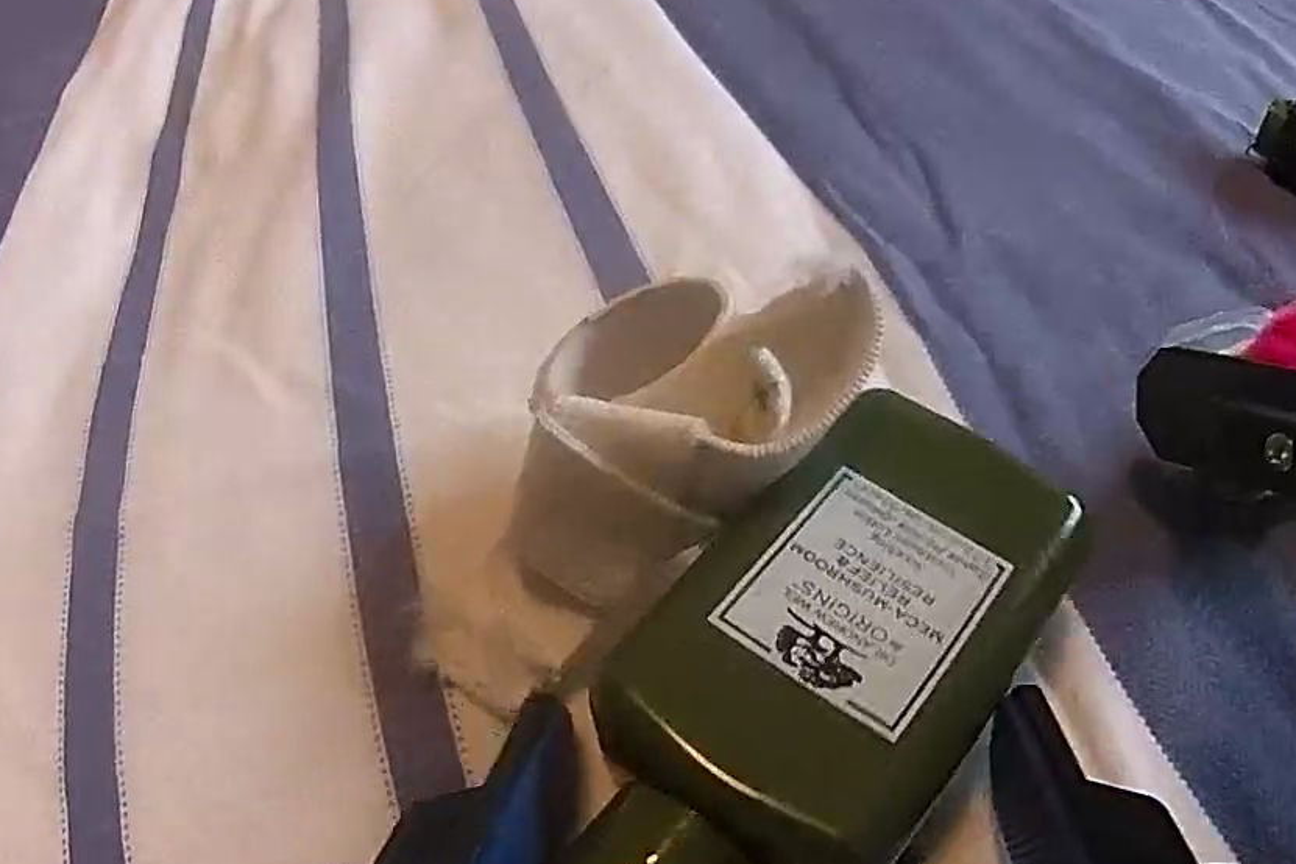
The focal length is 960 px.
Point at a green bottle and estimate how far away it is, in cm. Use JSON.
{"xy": [807, 686], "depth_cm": 10.6}
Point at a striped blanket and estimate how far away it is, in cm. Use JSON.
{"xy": [36, 370], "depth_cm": 15.5}
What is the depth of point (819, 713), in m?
0.104
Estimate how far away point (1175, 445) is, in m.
0.146
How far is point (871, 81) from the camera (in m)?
0.242
